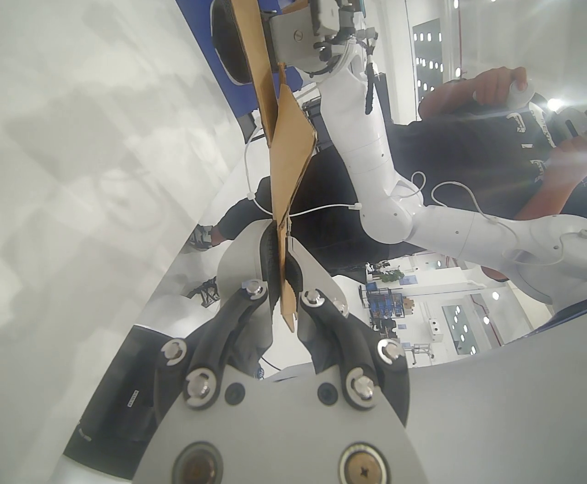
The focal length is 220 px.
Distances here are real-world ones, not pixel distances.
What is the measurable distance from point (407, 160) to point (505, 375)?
0.504 m

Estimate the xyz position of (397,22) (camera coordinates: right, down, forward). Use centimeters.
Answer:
(285.5, -556.2, 510.3)

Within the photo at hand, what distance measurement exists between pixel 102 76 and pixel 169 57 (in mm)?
141

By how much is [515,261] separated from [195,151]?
555 mm

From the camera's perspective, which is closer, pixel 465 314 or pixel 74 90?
pixel 74 90

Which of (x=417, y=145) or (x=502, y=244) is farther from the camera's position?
(x=417, y=145)

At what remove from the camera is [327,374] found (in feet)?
0.210

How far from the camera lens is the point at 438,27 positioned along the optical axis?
4.945 m

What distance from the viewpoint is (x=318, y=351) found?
85 millimetres

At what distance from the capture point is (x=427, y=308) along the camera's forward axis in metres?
5.803

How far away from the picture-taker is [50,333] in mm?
144

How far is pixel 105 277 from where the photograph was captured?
0.613 feet

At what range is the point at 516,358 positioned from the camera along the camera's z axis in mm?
250

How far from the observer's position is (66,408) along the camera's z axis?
14.1cm

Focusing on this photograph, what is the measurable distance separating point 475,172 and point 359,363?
0.657m

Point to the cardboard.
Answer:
(287,161)

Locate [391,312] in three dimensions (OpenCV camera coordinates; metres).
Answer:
(3.029, 2.021, 6.177)
